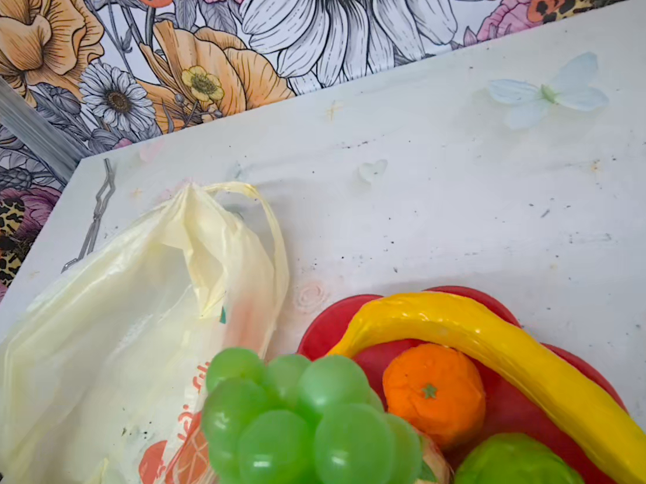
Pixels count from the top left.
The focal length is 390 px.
The surface at <569, 370> appears at a camera distance of 8.0 inches.
The surface at <249, 449> appears at a camera distance of 3.4 inches.
The surface at <530, 340> appears at a camera distance of 8.7 inches.
The surface at <187, 291> appears at a camera distance of 17.6 inches.
The surface at <138, 18> appears at a camera distance of 23.0 inches.
